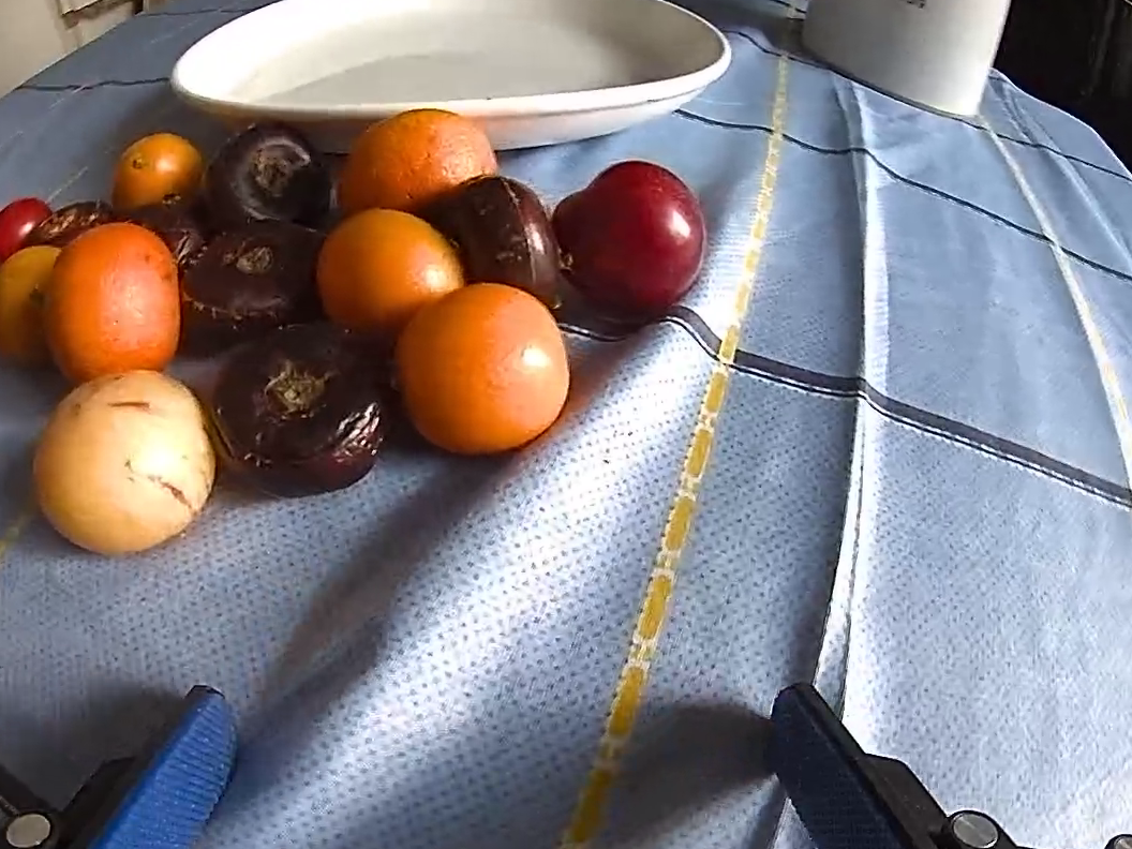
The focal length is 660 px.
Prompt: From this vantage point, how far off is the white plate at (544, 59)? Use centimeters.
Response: 29.3 cm

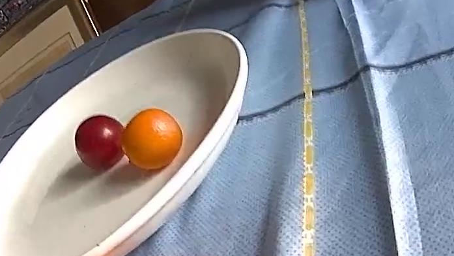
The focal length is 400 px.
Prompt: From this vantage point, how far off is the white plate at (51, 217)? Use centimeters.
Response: 28.1 cm

